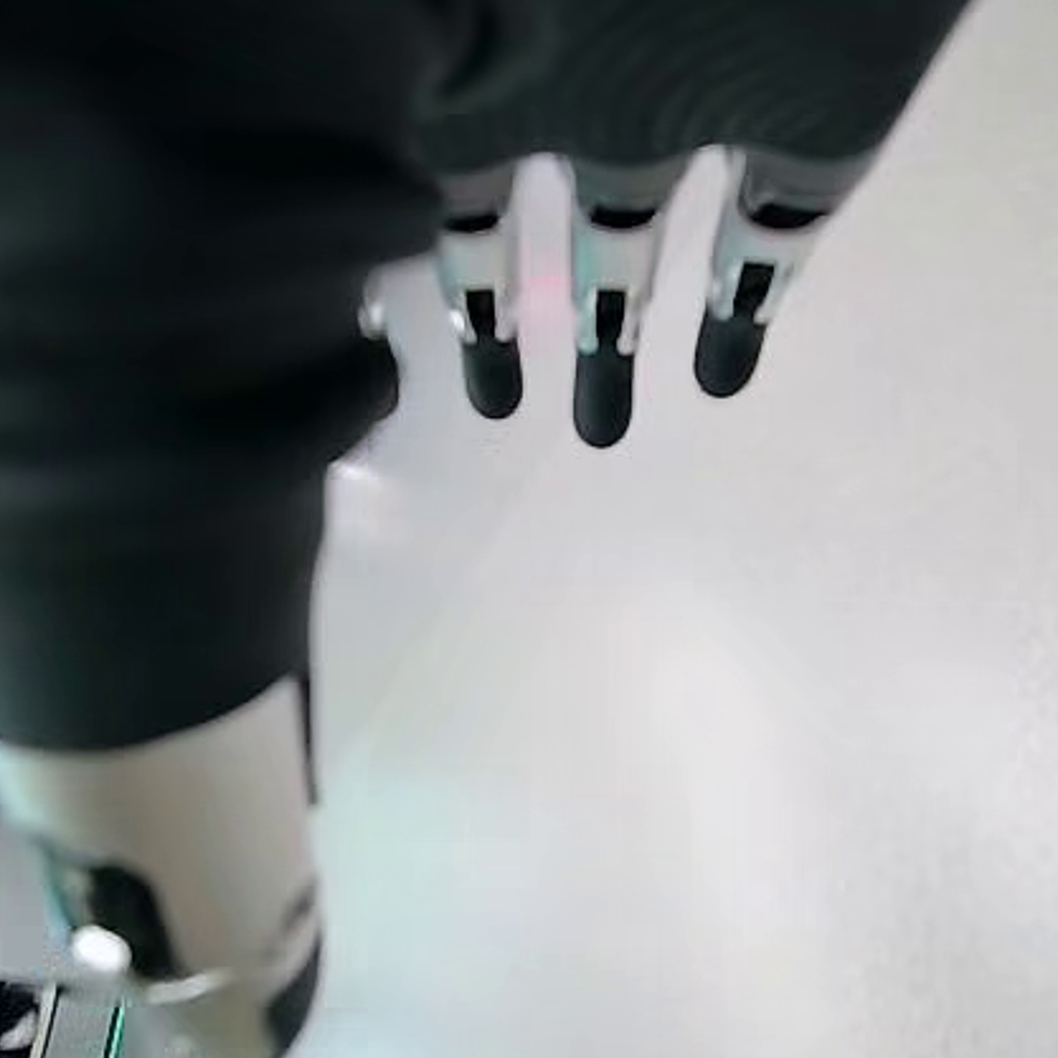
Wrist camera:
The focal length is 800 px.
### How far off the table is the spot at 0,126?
It's 19.9 inches up.

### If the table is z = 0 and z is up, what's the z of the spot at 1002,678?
It's 0.0 inches up.

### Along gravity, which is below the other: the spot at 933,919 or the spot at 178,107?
The spot at 933,919 is lower.

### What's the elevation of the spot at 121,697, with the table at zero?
Its height is 19.2 inches.

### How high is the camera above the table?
The camera is at 19.4 inches.

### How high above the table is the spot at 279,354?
It's 19.1 inches up.

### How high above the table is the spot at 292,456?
It's 19.0 inches up.

